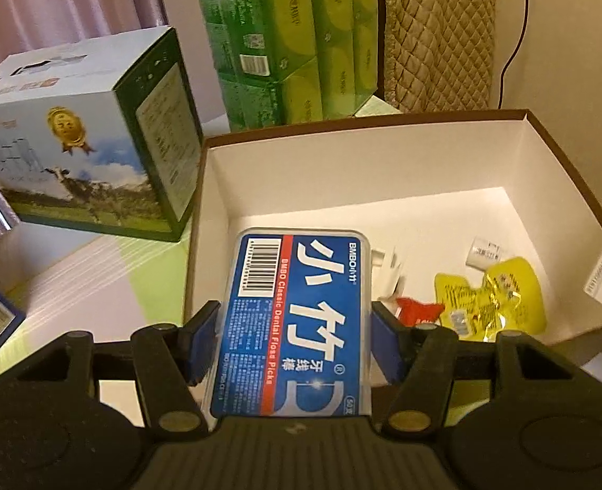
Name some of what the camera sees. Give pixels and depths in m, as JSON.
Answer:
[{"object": "red packet", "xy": [416, 309], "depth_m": 0.336}, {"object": "checked table", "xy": [106, 270], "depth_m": 0.410}]

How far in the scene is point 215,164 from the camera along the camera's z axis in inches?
14.67

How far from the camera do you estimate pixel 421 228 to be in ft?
1.36

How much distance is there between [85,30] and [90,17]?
4.6 cm

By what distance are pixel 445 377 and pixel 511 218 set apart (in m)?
0.40

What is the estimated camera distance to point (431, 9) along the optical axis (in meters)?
0.60

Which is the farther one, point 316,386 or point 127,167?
point 127,167

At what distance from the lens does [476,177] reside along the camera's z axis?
423 mm

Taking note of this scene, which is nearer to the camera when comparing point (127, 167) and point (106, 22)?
point (127, 167)

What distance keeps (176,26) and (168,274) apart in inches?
40.99

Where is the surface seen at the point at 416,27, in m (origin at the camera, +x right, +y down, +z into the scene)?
(0.210, -0.384, 0.603)

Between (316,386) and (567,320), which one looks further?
(567,320)

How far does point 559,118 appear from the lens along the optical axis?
749 millimetres

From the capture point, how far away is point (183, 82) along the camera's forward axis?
14.91 inches

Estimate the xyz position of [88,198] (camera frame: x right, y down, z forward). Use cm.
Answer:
(-23.5, -4.8, 38.8)

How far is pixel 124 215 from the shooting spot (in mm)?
402

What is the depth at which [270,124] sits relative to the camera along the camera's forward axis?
16.75 inches

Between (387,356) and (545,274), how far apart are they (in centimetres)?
34.2
